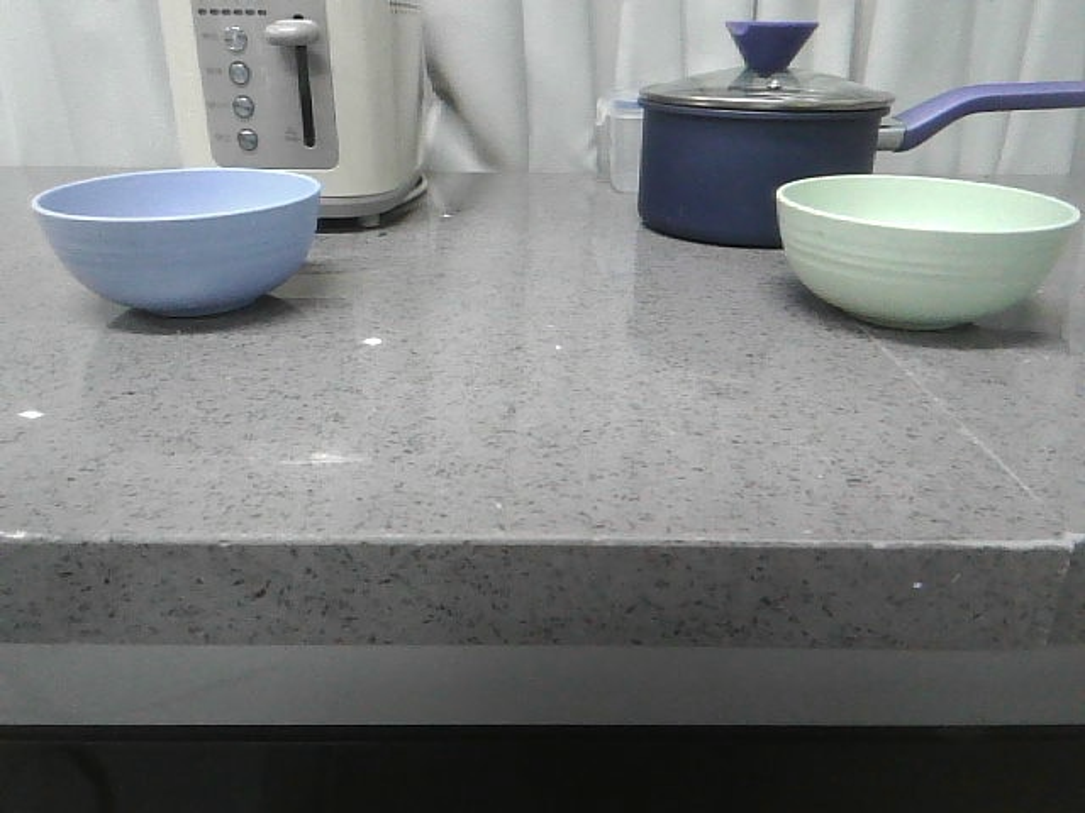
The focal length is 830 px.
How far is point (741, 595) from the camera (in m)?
0.250
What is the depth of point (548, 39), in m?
0.773
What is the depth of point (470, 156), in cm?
88.5
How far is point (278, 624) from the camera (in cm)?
25.5
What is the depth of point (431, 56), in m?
0.833
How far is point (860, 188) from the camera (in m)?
0.472
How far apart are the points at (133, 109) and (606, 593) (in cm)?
77.1
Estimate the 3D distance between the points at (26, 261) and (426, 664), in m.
0.823
